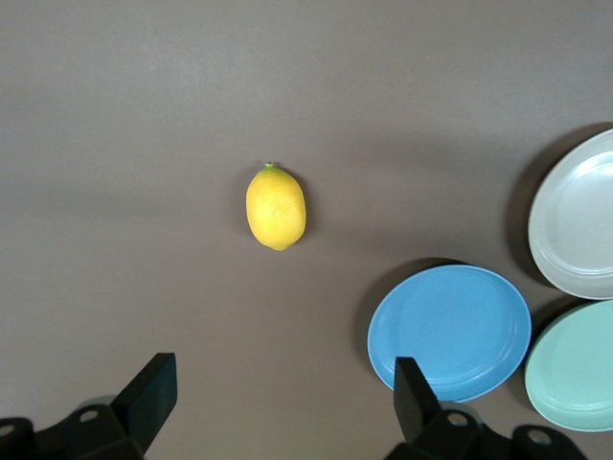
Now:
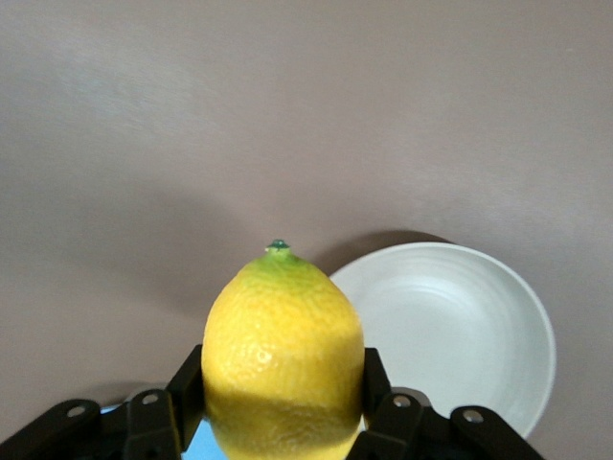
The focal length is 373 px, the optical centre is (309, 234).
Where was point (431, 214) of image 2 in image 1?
out of view
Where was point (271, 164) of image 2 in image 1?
[506, 100]
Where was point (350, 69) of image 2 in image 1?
[556, 24]
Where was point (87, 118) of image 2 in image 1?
[389, 96]
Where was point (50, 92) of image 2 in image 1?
[366, 86]
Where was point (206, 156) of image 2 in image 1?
[464, 104]
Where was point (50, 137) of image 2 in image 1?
[367, 114]
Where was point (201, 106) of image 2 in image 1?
[459, 73]
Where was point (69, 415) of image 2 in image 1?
on the gripper
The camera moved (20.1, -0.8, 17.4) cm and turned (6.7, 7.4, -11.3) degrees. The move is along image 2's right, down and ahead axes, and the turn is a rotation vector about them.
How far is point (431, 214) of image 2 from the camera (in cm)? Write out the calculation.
Match in image 1: out of view, so can't triangulate
Depth ≈ 26.4 cm
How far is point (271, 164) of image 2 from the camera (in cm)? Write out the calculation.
Match in image 1: (506, 100)
Lens distortion: small
Corrected for the turn = (506, 100) rotated by (-6.7, -7.4, 11.3) degrees = (460, 186)
Parallax in x = 460 - 271 = 189 px
Pixels from centre = 460 - 309 = 151 px
Depth = (focal length · move right - pixels from centre · move ahead) / parallax = (373 · 20.1 - 151 · 17.4) / 189 = (7497.3 - 2627.4) / 189 = 4869.9 / 189 = 25.8 cm
